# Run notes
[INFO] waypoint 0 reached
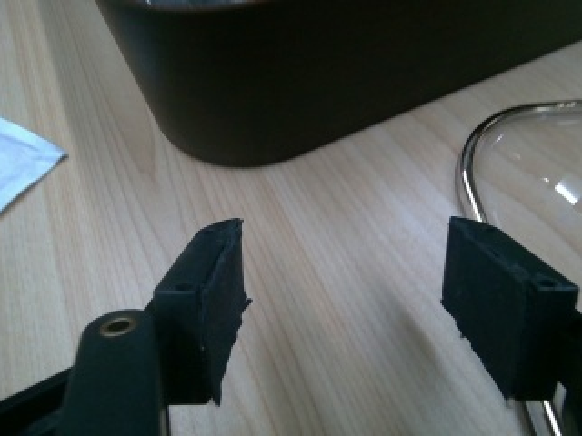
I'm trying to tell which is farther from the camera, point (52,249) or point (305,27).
Point (52,249).
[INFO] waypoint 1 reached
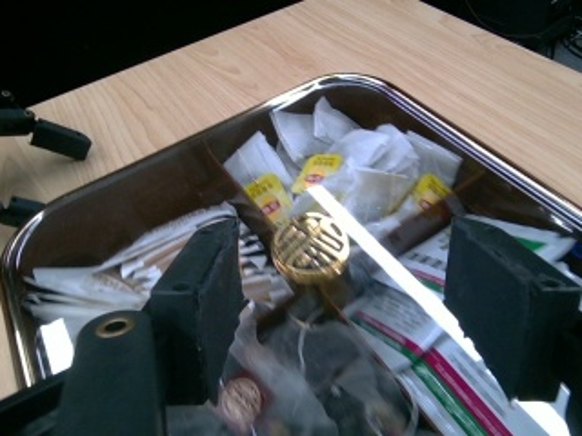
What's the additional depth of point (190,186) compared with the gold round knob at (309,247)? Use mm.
106 mm.
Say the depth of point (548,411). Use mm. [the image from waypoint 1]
147 mm.
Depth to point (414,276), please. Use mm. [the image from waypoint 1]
203 mm.
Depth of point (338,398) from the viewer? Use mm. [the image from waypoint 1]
152 mm.
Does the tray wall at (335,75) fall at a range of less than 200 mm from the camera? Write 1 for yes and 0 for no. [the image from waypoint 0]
1
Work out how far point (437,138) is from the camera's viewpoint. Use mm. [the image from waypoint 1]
245 mm.
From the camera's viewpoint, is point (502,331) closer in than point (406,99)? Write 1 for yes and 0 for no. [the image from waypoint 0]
1
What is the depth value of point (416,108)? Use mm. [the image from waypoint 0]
162 mm.
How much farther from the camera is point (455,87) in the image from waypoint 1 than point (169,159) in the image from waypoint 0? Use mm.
203 mm.
